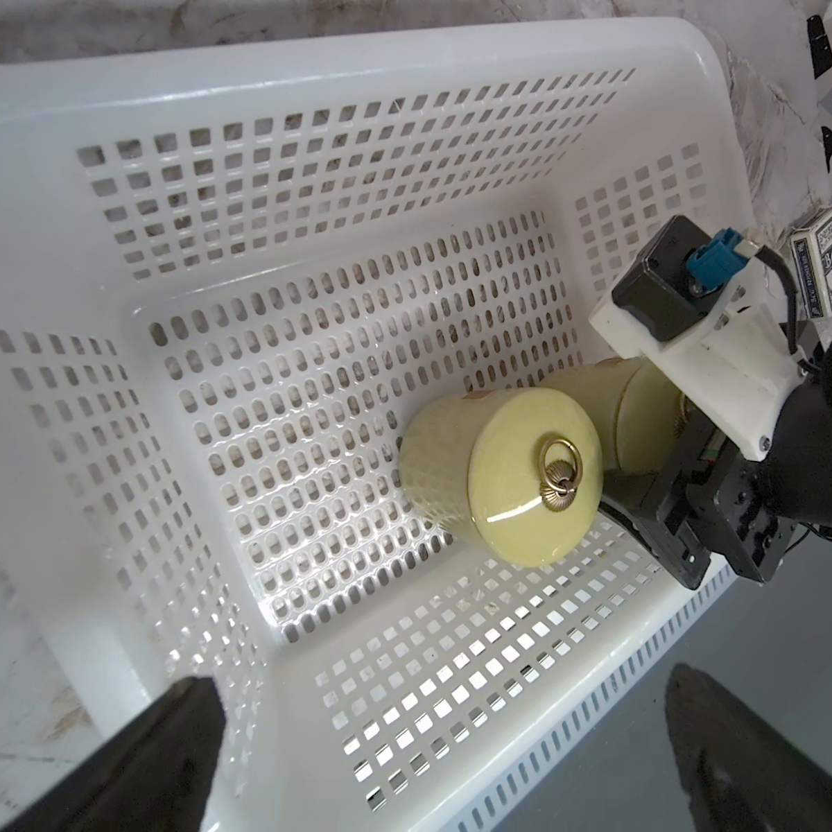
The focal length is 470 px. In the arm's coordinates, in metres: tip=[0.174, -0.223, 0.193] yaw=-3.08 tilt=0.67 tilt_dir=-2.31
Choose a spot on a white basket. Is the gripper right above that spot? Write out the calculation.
White basket: pixel (191, 258)
Going straight down, the gripper lands at: (281, 527)
Error right in the picture ≈ -0.041 m
Error up in the picture ≈ 0.117 m
Picture right, in the arm's axes = (cos(yaw), sin(yaw)) = (cos(-3.08), sin(-3.08)) = (-0.998, -0.062)
Picture up, in the arm's axes = (-sin(yaw), cos(yaw)) = (0.062, -0.998)
Move = error right × picture right + error up × picture up = -0.041 × (-0.998, -0.062) + 0.117 × (0.062, -0.998) = (0.048, -0.114) m
Goal = tip + move = (0.174, -0.223) + (0.048, -0.114) = (0.222, -0.337) m
Length of the move = √(0.048² + (-0.114)²) = 0.124 m
Lined up (within 0.02 m)? 0.124 ≥ 0.02, so no
